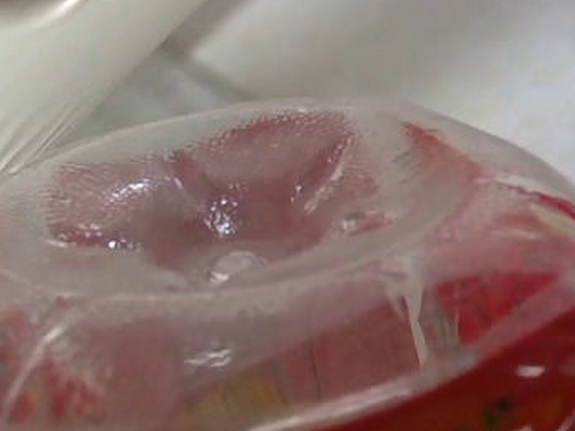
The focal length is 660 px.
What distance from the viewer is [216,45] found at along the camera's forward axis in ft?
1.76

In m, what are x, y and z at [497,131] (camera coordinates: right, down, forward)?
(0.182, -0.073, 0.570)

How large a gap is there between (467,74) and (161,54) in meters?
0.25

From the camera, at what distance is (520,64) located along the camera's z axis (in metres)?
0.51

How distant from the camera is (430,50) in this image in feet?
1.68

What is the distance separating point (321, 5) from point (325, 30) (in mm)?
23

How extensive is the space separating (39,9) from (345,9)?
0.37 meters

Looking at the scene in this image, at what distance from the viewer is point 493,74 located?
1.714 ft

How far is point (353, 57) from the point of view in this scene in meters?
0.53

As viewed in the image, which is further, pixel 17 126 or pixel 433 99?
pixel 433 99

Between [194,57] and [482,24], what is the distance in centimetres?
23.0

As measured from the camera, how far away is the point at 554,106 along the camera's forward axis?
1.770ft

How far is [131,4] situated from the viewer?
0.17m

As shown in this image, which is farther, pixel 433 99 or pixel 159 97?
pixel 433 99

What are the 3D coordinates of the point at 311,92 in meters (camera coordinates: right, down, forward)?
(0.021, -0.104, 0.563)

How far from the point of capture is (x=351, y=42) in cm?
51.6
